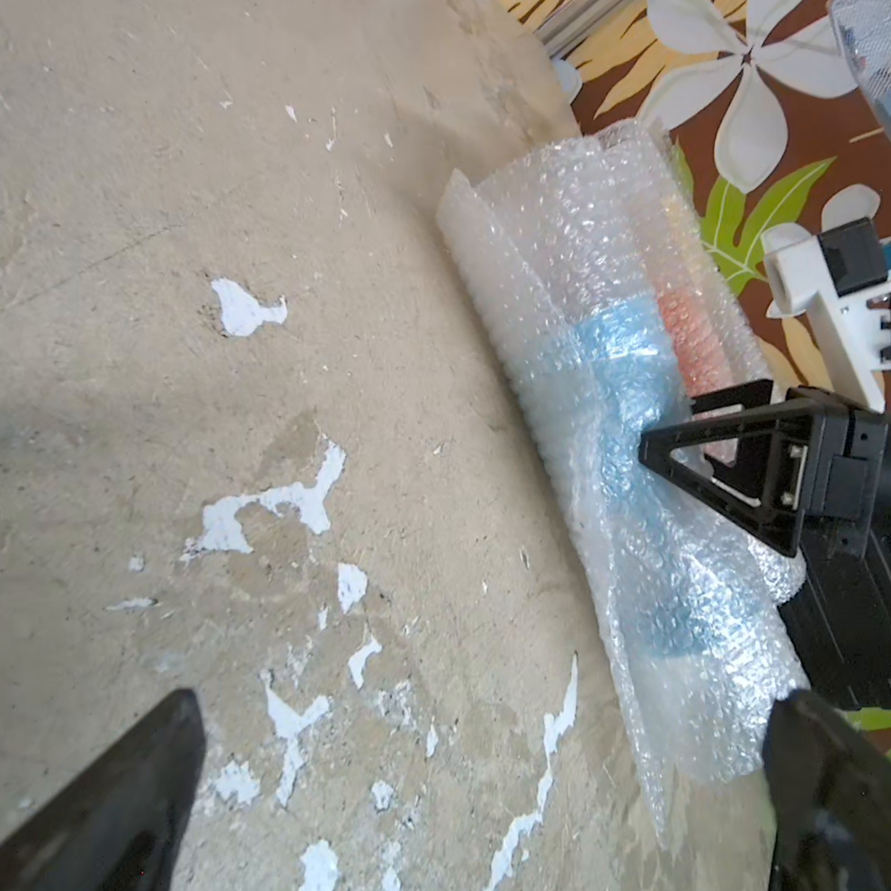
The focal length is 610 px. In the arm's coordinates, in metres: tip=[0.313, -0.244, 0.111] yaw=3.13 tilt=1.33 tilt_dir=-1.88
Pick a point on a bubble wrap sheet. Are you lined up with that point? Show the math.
Bubble wrap sheet: at (600, 295)
Where the gripper would land if lowered vertically: (171, 799)
Gap right in the image ≈ 0.114 m
Gap up in the image ≈ 0.211 m
Image right, in the arm's axes = (cos(yaw), sin(yaw)) = (cos(3.13), sin(3.13)) = (-1.000, 0.012)
Image up, in the arm's axes = (-sin(yaw), cos(yaw)) = (-0.012, -1.000)
Move = gap right × image right + gap up × image up = 0.114 × (-1.000, 0.012) + 0.211 × (-0.012, -1.000) = (-0.117, -0.210) m
New position = tip + move = (0.313, -0.244) + (-0.117, -0.210) = (0.196, -0.454) m
Distance to move = √((-0.117)² + (-0.210)²) = 0.240 m
Lined up (within 0.02 m)? 0.240 ≥ 0.02, so no
